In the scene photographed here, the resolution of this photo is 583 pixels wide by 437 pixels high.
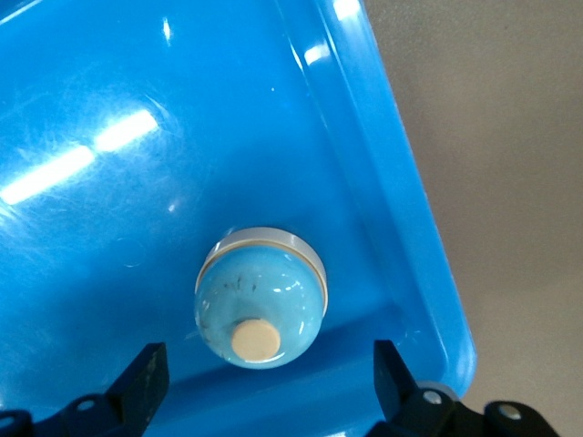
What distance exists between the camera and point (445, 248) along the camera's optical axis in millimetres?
173

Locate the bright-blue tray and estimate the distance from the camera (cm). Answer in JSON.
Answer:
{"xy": [137, 228], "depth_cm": 16.7}

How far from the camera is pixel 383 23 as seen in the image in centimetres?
13.9

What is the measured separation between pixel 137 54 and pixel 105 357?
0.158 m

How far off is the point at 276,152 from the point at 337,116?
0.102ft

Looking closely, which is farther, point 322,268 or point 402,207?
point 322,268

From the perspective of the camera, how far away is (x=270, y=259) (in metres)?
0.142

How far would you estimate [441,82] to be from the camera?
147 mm

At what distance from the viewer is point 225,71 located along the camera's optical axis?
14.2cm

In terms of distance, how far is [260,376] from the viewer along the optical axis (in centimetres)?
19.6

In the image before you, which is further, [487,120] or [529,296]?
[529,296]

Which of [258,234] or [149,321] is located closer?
[258,234]

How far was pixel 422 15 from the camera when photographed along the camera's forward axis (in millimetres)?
139

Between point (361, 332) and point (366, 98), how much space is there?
4.69 inches

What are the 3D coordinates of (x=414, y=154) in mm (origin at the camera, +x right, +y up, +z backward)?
(54, 29, -157)

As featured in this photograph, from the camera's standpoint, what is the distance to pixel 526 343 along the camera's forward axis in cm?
19.3

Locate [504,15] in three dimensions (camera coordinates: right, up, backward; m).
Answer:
(0.083, 0.081, -0.138)

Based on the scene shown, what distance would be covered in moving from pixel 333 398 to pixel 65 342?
0.491 feet

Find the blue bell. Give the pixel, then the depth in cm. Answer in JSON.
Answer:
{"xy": [260, 309], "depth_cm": 13.9}
